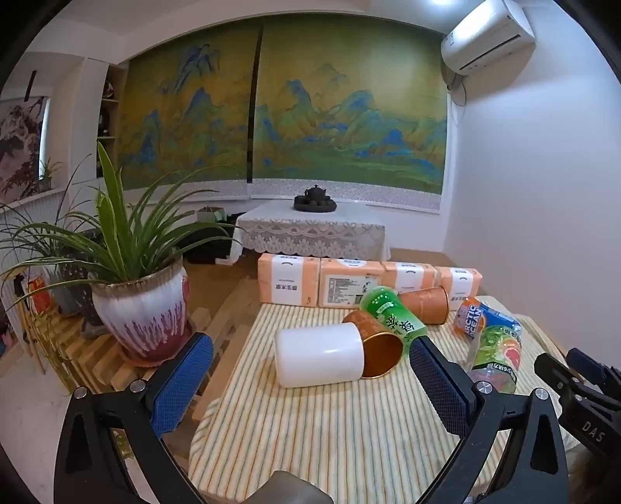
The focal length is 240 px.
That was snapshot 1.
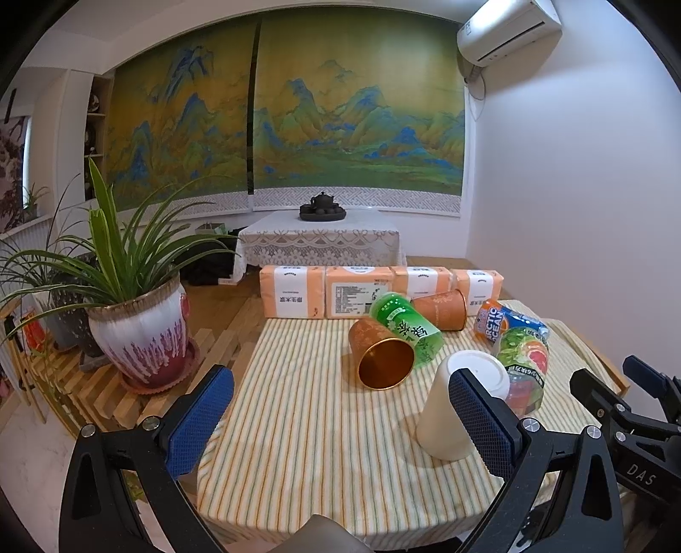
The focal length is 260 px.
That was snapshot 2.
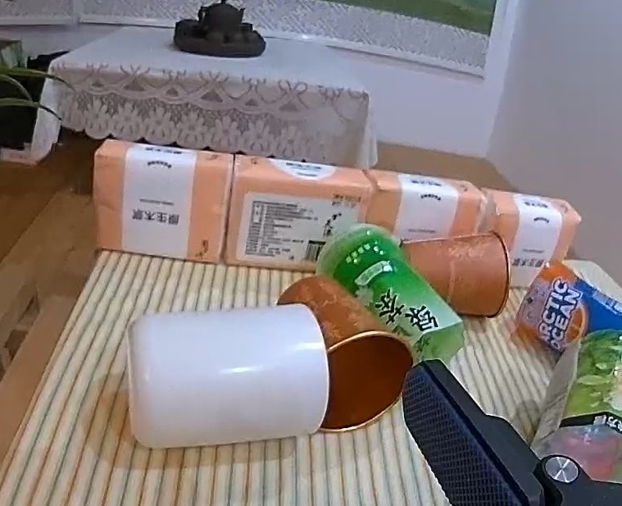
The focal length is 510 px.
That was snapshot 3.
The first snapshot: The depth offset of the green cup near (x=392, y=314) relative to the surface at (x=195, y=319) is -8 centimeters.
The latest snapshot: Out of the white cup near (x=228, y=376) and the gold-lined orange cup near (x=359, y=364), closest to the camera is the white cup.
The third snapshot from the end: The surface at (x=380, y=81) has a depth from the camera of 136 centimeters.
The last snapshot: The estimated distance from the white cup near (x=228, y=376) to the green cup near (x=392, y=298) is 14 centimeters.
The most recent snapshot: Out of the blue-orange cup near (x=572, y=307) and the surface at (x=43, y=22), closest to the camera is the blue-orange cup near (x=572, y=307).
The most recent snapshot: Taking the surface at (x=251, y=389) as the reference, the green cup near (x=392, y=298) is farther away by 10 centimeters.
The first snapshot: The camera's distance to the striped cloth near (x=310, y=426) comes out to 22 centimeters.
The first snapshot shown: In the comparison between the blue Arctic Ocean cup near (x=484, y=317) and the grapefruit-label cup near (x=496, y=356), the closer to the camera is the grapefruit-label cup.
